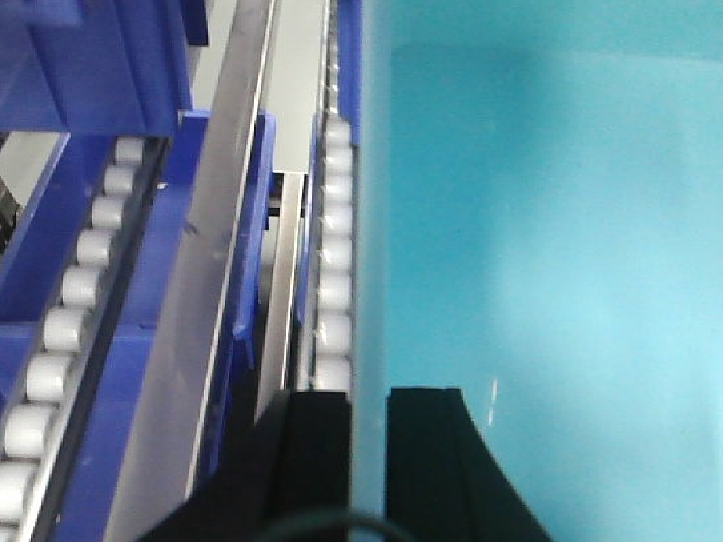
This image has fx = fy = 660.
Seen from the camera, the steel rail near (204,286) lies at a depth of 428mm.
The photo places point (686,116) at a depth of 211mm.
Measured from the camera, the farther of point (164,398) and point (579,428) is point (164,398).
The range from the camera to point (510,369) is 201mm.
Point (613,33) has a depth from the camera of 213mm.
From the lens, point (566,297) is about 199mm away.
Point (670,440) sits 199mm from the camera.
